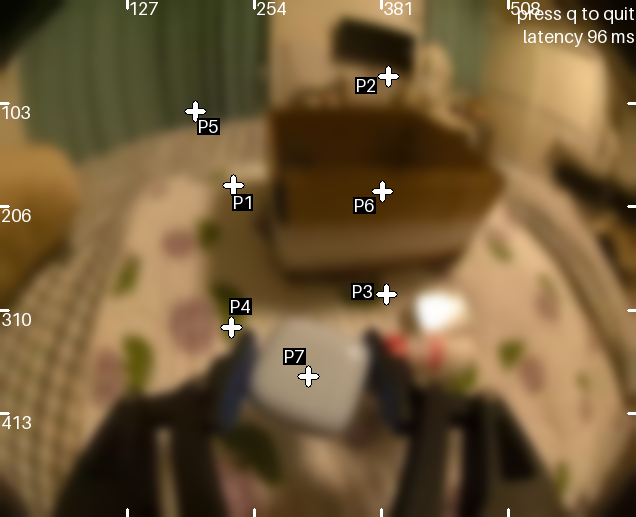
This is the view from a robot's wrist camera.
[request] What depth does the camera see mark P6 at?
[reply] 14.9 centimetres
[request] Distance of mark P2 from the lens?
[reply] 161.0 centimetres
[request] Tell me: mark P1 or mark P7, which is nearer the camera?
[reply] Mark P7
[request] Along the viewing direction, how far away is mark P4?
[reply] 17.6 centimetres
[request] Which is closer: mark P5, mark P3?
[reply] Mark P3
